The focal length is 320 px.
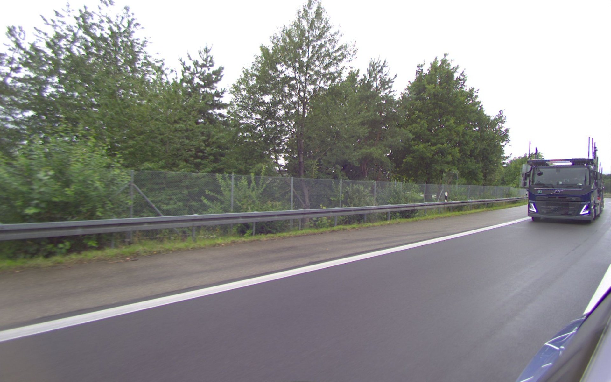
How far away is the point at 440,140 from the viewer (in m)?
28.6

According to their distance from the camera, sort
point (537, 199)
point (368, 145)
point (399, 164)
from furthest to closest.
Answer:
point (399, 164), point (368, 145), point (537, 199)

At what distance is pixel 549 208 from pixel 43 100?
25.1 m

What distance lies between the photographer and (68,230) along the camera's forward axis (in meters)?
6.71

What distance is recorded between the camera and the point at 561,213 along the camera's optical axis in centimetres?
1486

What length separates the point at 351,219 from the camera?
1391 cm

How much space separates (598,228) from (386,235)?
9.16 m

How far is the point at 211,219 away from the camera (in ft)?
29.0

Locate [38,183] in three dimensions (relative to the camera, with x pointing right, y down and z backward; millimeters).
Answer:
(-5149, -71, -6173)

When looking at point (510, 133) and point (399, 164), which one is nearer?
point (399, 164)

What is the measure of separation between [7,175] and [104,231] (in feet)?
6.51

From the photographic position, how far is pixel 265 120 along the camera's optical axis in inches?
577

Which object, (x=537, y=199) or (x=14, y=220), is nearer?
(x=14, y=220)

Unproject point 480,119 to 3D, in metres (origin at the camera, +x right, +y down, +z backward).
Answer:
(17.27, -6.30, -30.46)

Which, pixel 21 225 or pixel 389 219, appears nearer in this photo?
pixel 21 225

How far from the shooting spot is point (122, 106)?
12.8 m

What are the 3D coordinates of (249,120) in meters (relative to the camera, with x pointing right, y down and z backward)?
(-2.49, -3.09, -15.18)

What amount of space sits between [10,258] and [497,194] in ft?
111

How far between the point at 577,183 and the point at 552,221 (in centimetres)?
195

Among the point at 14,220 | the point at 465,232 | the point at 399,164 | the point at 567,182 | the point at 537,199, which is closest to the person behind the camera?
the point at 14,220

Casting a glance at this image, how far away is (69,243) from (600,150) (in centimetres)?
2221

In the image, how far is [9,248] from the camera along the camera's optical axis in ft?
21.6

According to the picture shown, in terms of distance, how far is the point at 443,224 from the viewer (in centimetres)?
1380
